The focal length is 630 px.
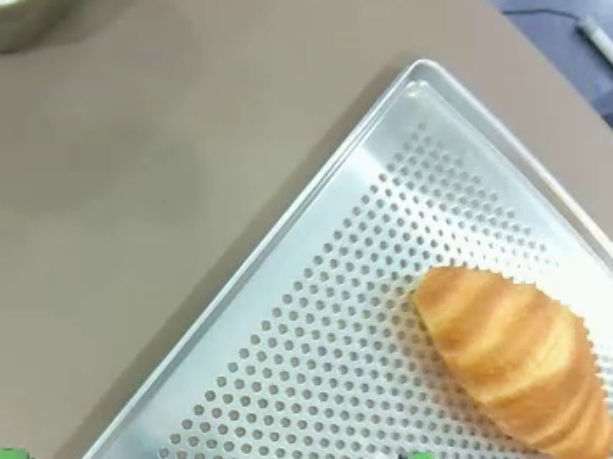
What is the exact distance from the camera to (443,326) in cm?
28.4

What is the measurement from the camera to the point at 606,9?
5.665 feet

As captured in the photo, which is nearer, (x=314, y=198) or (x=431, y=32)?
(x=314, y=198)

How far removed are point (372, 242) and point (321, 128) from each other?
0.061 m

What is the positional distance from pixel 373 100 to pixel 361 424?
0.163 meters

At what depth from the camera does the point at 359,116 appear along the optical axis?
12.65 inches

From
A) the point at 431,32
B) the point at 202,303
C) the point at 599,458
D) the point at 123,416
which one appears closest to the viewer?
the point at 123,416

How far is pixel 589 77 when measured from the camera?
163.4cm

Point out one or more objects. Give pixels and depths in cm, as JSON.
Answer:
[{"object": "perforated tray", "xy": [328, 344], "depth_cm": 29.1}]

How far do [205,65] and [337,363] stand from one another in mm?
156

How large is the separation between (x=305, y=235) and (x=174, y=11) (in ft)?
0.426

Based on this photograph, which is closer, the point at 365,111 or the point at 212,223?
the point at 212,223

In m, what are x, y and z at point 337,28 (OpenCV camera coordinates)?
(0.018, -0.107, 0.328)

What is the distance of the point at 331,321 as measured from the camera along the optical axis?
0.294m

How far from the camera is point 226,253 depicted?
0.285 m

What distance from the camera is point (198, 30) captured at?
303 mm

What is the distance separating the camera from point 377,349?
29.9 centimetres

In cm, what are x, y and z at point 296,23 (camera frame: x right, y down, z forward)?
(-0.3, -10.8, 32.1)
